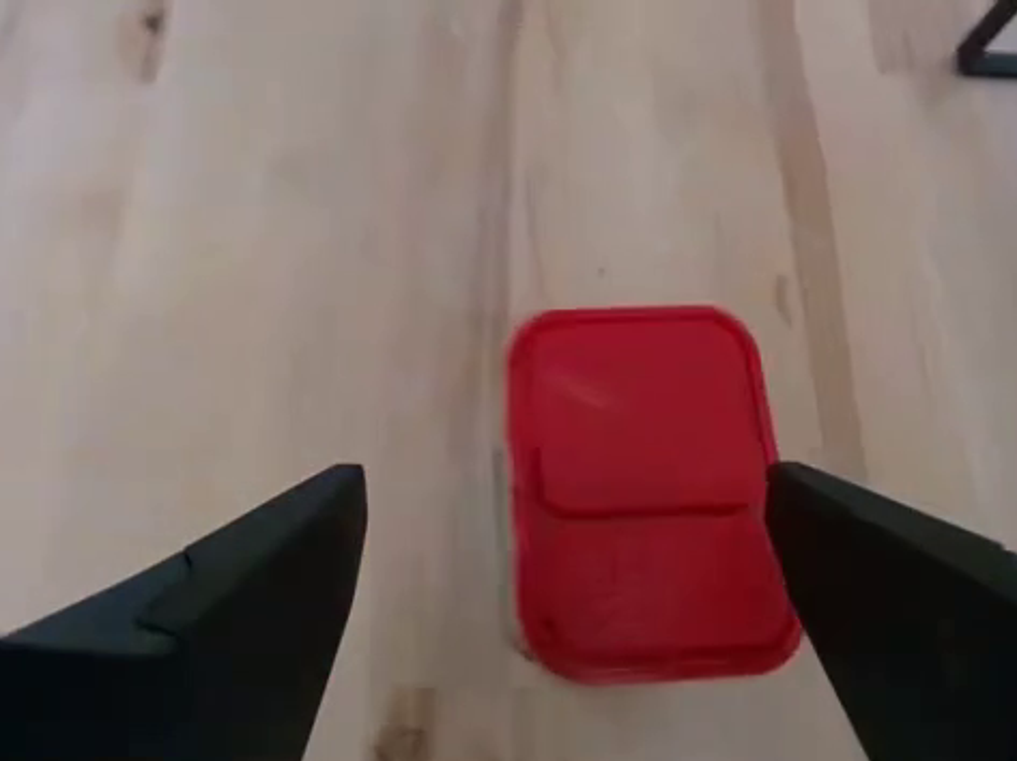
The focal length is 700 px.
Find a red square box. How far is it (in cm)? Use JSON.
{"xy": [643, 484], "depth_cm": 11.6}
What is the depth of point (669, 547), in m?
0.113
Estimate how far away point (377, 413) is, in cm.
20.8
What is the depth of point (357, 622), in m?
0.188
